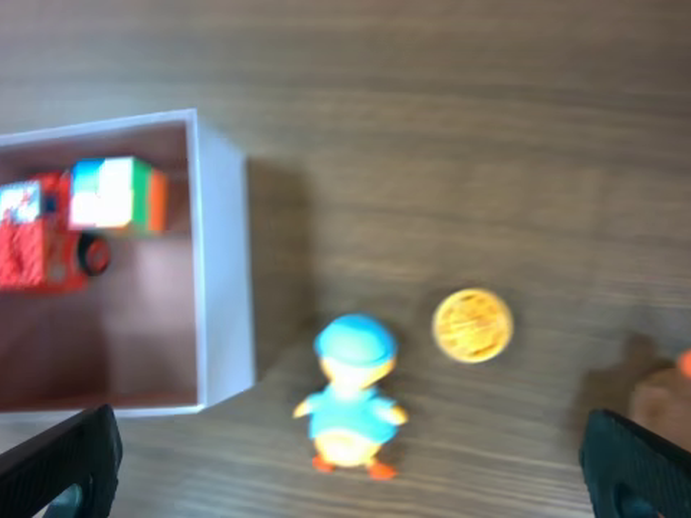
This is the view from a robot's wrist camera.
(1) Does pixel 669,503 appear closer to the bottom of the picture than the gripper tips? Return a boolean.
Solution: True
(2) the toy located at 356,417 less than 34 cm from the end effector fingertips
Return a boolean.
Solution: True
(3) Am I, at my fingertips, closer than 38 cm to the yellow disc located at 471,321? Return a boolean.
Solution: True
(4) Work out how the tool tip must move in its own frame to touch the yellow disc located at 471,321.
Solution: Right: 8.1 cm; down: 10.7 cm; forward: 21.0 cm
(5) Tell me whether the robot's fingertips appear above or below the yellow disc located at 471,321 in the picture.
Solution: Below
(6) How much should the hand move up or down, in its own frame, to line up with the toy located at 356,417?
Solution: Down: 16.1 cm
